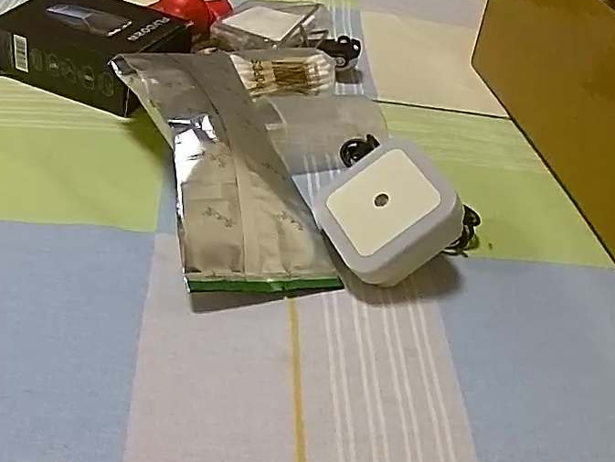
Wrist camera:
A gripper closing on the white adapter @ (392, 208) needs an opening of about 7 cm.
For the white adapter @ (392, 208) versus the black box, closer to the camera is the white adapter.
